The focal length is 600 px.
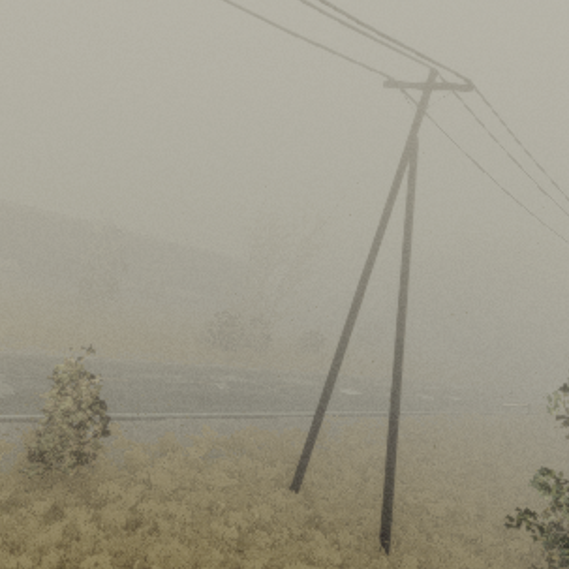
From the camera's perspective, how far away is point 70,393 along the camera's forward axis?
13673 mm

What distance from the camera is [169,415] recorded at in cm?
2150

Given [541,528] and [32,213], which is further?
[32,213]

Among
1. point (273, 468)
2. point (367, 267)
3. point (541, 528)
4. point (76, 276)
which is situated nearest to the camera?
point (541, 528)

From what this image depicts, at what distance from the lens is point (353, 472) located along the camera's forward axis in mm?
19239

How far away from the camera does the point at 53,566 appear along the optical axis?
10803mm

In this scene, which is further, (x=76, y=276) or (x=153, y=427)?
(x=76, y=276)

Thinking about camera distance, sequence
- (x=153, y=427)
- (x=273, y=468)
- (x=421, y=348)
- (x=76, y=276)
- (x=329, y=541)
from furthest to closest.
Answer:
1. (x=421, y=348)
2. (x=76, y=276)
3. (x=153, y=427)
4. (x=273, y=468)
5. (x=329, y=541)

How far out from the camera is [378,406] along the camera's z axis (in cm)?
3224

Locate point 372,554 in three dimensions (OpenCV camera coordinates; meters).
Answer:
(2.21, 6.80, 14.20)

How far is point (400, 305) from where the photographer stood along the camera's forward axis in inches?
607

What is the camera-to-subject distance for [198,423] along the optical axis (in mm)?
21825

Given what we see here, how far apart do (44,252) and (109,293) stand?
8.79 metres

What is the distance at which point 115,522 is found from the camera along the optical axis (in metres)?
12.7

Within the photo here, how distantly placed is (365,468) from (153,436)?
7.39 metres

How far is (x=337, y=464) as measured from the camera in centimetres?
2082

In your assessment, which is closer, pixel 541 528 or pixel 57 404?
pixel 541 528

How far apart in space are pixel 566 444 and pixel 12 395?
3088 centimetres

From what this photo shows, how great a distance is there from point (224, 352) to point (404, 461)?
17.2 meters
